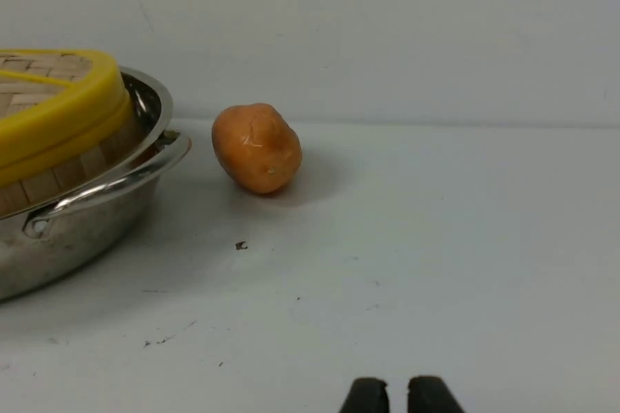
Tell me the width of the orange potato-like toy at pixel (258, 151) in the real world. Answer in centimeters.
7.2 cm.
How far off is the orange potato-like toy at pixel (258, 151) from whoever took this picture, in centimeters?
44.2 cm.
